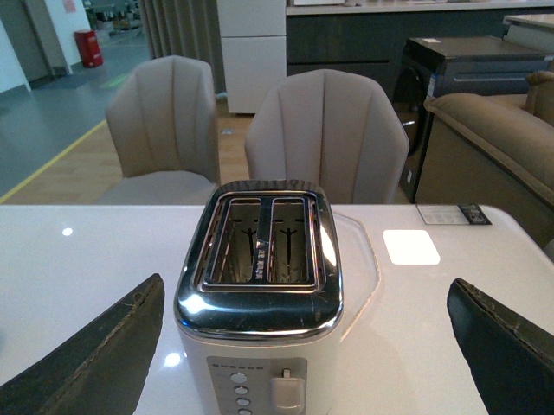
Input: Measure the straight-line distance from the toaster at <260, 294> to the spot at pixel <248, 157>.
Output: 0.773 metres
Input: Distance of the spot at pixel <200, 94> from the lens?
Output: 1.280 metres
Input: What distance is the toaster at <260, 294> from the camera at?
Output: 0.297 metres
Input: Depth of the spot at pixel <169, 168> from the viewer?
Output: 1.490 metres
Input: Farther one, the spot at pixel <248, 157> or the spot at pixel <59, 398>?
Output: the spot at pixel <248, 157>
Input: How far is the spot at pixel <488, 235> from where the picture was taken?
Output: 0.678 metres
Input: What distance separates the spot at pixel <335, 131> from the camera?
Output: 1.103 metres
